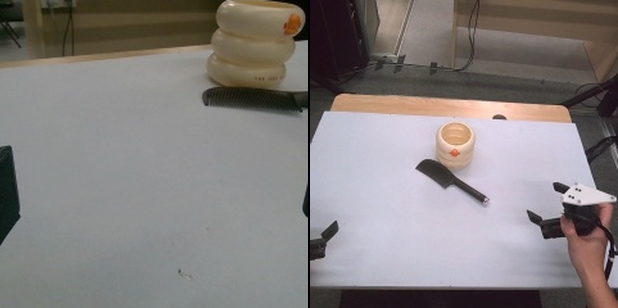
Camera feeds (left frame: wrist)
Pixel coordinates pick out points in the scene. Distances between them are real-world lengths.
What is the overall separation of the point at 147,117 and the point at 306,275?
195mm

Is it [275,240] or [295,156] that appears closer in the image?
[275,240]

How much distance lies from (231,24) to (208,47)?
1.016ft

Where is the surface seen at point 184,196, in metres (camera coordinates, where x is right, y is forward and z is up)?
(0.021, 0.207, -0.030)

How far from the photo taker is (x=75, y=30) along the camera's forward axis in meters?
1.49

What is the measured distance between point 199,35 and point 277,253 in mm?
1888

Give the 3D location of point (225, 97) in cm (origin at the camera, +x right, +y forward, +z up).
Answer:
(8.4, 35.2, 6.8)

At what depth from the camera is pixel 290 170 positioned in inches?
9.71

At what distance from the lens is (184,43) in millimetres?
1847

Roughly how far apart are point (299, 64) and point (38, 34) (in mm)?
1363

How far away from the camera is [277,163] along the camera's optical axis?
9.94 inches

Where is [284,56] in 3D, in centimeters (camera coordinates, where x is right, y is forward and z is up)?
(15.7, 36.3, 11.8)

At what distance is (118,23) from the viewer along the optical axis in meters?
1.58

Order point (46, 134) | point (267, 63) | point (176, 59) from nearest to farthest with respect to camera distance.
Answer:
point (46, 134) → point (267, 63) → point (176, 59)

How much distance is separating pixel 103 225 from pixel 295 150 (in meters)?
0.19

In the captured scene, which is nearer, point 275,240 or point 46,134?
point 275,240

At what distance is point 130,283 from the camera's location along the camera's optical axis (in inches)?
5.80

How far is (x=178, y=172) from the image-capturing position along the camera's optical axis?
229 millimetres

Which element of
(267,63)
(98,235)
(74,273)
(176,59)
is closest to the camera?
(74,273)

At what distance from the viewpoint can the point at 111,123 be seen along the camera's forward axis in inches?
11.16

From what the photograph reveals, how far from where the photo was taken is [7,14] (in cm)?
289.0

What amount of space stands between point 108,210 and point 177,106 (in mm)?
180

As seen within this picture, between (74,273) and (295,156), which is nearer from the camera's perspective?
(74,273)
